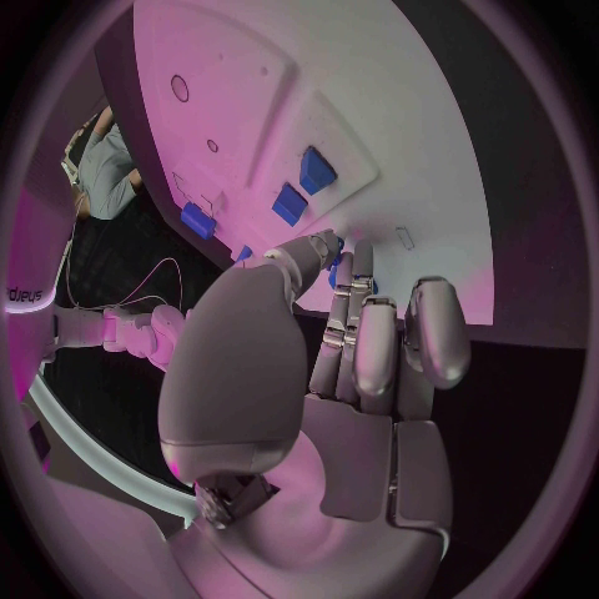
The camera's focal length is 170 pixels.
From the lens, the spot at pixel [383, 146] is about 71 millimeters away.
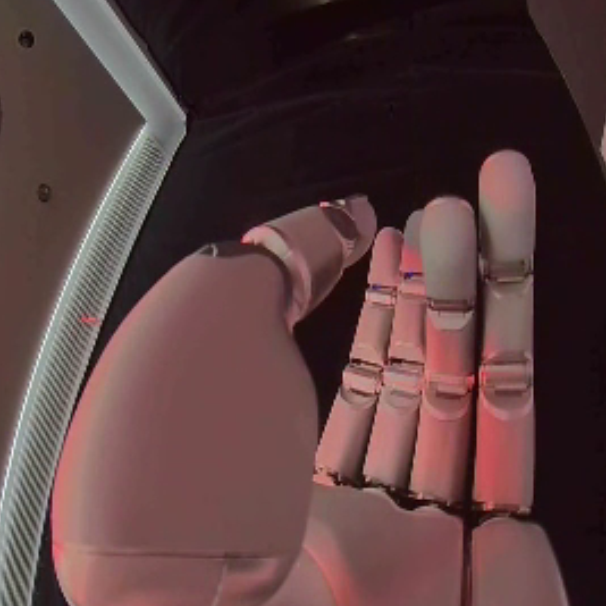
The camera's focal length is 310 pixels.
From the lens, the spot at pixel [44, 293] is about 1176 millimeters away.
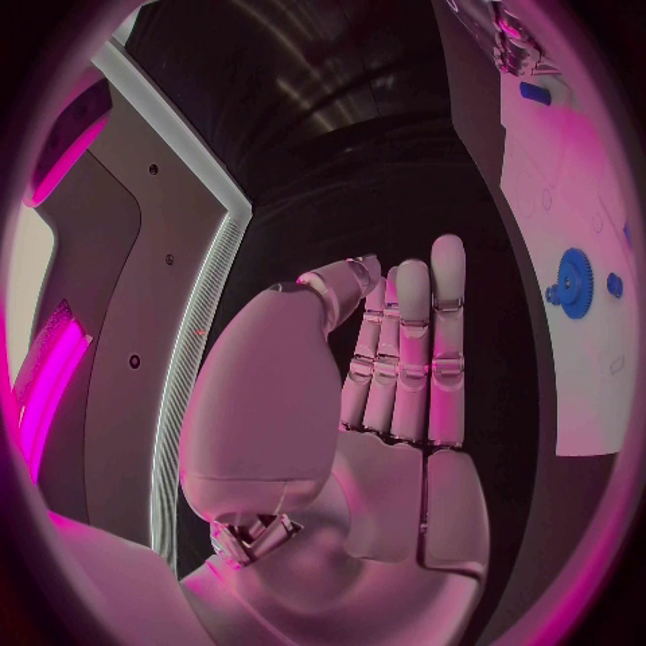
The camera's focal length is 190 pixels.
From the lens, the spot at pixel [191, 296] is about 1311 millimeters away.
